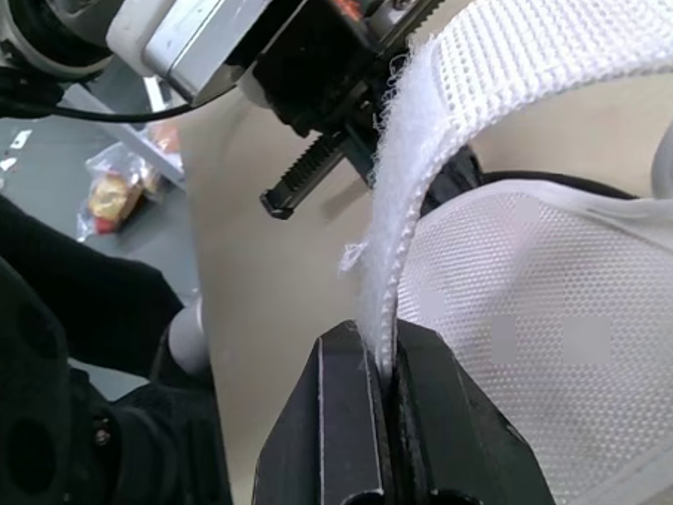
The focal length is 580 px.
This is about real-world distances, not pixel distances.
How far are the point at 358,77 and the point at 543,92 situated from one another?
0.111 meters

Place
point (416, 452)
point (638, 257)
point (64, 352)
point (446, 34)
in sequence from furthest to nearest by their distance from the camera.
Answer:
point (64, 352) → point (638, 257) → point (446, 34) → point (416, 452)

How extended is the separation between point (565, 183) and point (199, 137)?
234 mm

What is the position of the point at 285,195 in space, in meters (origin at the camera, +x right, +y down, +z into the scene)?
(-0.020, -0.022, 0.228)

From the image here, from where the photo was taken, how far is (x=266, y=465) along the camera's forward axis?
2.53 inches

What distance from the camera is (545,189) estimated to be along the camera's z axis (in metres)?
0.183

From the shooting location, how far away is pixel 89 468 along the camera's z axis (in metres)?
0.286

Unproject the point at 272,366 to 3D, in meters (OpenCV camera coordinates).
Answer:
(-0.028, 0.049, 0.248)

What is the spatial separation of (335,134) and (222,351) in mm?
121

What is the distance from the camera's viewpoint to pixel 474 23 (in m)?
0.085

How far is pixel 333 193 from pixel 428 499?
22.4 centimetres

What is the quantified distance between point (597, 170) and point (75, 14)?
0.753 ft

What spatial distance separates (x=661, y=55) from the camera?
7.7 cm

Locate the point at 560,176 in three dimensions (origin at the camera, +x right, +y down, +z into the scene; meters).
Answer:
(0.078, -0.027, 0.207)

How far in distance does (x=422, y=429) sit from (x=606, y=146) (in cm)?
17.1

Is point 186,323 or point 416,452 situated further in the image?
point 186,323

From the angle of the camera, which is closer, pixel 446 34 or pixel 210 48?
pixel 446 34

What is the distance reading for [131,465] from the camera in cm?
31.4

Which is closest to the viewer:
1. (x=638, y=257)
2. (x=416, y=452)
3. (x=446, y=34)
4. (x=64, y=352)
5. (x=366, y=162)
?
(x=416, y=452)

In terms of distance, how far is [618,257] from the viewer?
157mm

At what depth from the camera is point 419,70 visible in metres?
0.087

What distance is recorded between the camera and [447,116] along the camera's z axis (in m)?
0.078

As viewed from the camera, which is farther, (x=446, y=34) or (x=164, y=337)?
(x=164, y=337)
